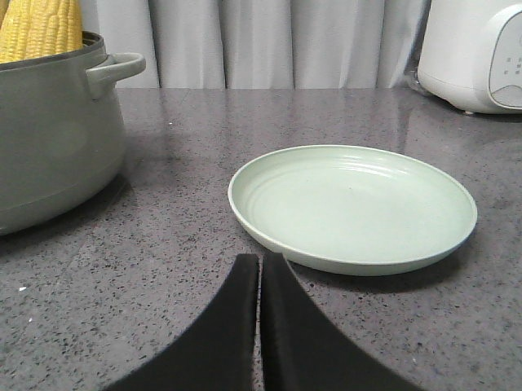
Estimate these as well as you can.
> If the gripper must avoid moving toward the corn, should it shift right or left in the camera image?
right
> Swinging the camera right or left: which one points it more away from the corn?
right
